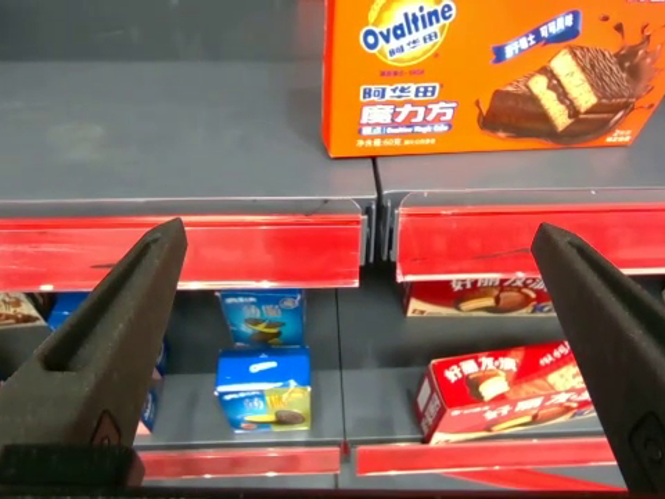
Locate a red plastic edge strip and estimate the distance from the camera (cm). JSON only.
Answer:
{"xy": [263, 250], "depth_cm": 23.5}

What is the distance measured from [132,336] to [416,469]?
54.7 cm

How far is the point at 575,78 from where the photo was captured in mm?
219

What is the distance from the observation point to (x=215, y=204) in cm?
22.8

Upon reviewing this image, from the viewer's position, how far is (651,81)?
0.734 feet

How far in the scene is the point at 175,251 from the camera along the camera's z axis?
114mm

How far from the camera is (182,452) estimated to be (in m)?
0.53

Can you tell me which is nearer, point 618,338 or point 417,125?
point 618,338

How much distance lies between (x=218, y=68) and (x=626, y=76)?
24.0 centimetres

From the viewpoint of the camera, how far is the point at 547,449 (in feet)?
1.79

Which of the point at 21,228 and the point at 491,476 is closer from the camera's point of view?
the point at 21,228

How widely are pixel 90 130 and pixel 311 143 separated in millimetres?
129

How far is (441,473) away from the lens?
1.843ft

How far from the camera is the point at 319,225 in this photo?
228 mm

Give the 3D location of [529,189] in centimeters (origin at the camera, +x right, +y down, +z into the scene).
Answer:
(10.1, -3.1, 23.2)

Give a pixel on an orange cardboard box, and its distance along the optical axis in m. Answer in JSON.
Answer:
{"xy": [499, 69], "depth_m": 0.213}

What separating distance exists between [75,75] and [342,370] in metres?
0.45

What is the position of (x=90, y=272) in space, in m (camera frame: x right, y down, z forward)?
(-0.127, 0.012, 0.236)

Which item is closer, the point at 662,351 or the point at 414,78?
the point at 662,351
